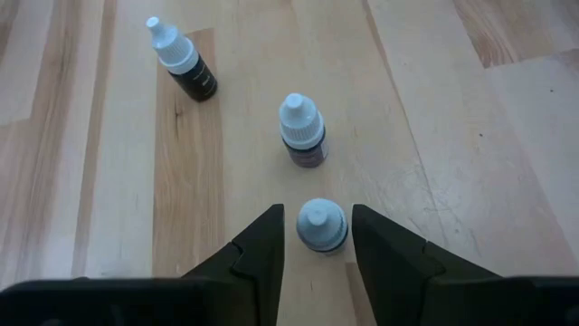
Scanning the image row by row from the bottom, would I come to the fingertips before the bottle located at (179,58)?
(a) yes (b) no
a
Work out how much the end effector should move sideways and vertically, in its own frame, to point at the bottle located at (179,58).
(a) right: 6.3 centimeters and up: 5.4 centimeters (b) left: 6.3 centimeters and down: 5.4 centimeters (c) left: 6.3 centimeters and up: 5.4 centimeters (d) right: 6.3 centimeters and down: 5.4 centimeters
c
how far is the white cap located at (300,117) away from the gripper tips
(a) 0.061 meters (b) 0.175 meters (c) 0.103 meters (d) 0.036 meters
d
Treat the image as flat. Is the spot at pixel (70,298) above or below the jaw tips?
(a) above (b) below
b
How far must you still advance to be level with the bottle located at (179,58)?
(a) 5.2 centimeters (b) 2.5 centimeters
a
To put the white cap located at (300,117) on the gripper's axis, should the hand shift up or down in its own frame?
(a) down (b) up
b
